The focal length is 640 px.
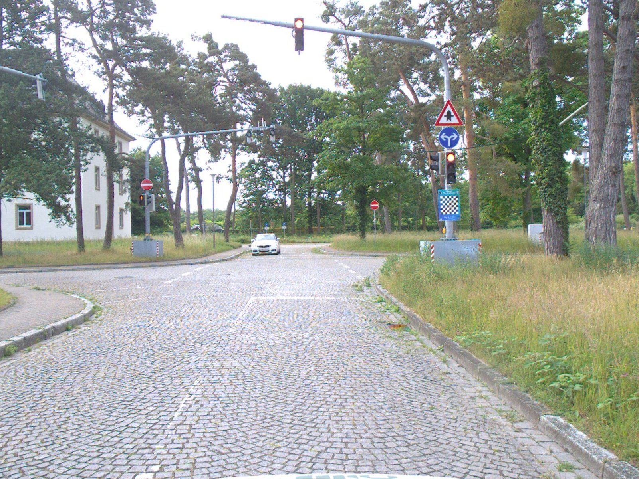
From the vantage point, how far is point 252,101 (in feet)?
208

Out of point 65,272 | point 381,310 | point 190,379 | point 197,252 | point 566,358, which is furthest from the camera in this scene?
point 197,252

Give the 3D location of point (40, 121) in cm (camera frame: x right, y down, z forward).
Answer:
(-1508, -610, 3473)

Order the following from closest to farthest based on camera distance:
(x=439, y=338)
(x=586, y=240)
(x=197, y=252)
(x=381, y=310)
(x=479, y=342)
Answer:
(x=479, y=342)
(x=439, y=338)
(x=381, y=310)
(x=586, y=240)
(x=197, y=252)

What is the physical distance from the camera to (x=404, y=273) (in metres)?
15.8

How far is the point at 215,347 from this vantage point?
27.6ft

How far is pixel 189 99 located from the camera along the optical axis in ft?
125

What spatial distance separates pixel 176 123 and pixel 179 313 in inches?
1031

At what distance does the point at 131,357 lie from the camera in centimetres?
804

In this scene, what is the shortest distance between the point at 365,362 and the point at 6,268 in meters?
26.2

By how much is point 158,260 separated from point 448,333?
2717cm

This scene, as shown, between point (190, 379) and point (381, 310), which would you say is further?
point (381, 310)

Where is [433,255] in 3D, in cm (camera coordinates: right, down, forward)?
(263, 35, 1488)

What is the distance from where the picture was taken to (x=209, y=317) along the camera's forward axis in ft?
37.9

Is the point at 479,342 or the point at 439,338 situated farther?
the point at 439,338

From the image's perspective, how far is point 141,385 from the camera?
21.5ft

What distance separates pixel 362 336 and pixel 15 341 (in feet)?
16.1

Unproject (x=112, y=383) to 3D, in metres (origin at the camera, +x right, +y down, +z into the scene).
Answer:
(-2.13, 1.42, 6.62)

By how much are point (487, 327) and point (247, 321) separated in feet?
13.9

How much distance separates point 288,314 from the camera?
11768mm

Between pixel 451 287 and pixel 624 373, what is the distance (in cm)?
630

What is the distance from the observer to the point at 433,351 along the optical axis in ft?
29.0

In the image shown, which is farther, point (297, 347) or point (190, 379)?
point (297, 347)
